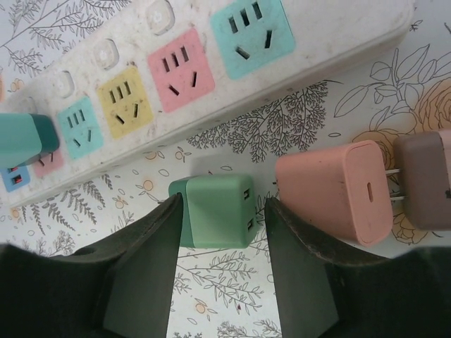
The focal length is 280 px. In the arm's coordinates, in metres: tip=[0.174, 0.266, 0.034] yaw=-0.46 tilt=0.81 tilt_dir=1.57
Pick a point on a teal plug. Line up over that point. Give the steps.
Teal plug: at (29, 137)
Going straight down, the gripper lands at: (224, 203)
Error right in the picture ≈ -0.122 m
Error up in the picture ≈ 0.034 m
Picture right, in the arm's axes = (cos(yaw), sin(yaw)) = (cos(-0.46), sin(-0.46)) = (0.896, -0.444)
Picture up, in the arm's axes = (-sin(yaw), cos(yaw)) = (0.444, 0.896)
Move = error right × picture right + error up × picture up = -0.122 × (0.896, -0.444) + 0.034 × (0.444, 0.896) = (-0.094, 0.085) m
Target = tip + move = (0.174, 0.266) + (-0.094, 0.085) = (0.080, 0.351) m
Length of the move = √((-0.094)² + 0.085²) = 0.127 m
Lined up before the move (within 0.02 m)? 0.127 ≥ 0.02, so no
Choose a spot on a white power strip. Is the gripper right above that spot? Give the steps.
White power strip: at (168, 70)
Going straight down, the gripper lands at: (224, 203)
Error right in the picture ≈ -0.031 m
Error up in the picture ≈ 0.071 m
Picture right, in the arm's axes = (cos(yaw), sin(yaw)) = (cos(-0.46), sin(-0.46)) = (0.896, -0.444)
Picture up, in the arm's axes = (-sin(yaw), cos(yaw)) = (0.444, 0.896)
Move = error right × picture right + error up × picture up = -0.031 × (0.896, -0.444) + 0.071 × (0.444, 0.896) = (0.004, 0.077) m
Target = tip + move = (0.174, 0.266) + (0.004, 0.077) = (0.178, 0.343) m
Length of the move = √(0.004² + 0.077²) = 0.077 m
Lined up (within 0.02 m)? 0.077 ≥ 0.02, so no
